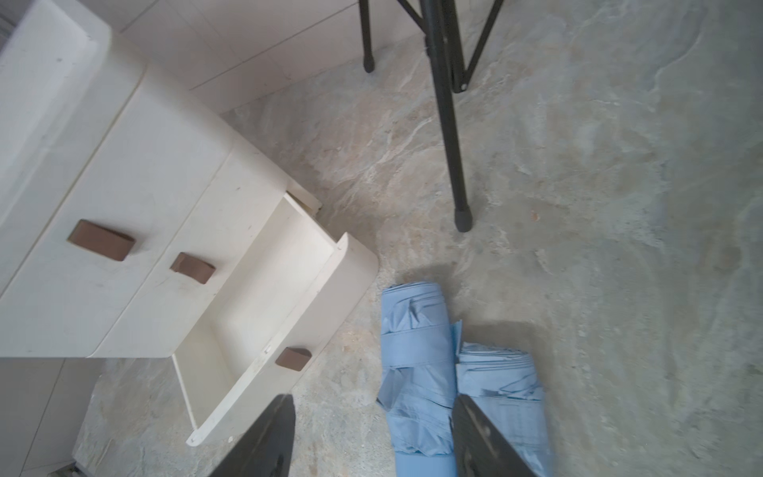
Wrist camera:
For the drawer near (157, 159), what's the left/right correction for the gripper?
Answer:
18.1 cm left
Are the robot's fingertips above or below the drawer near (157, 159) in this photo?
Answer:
below
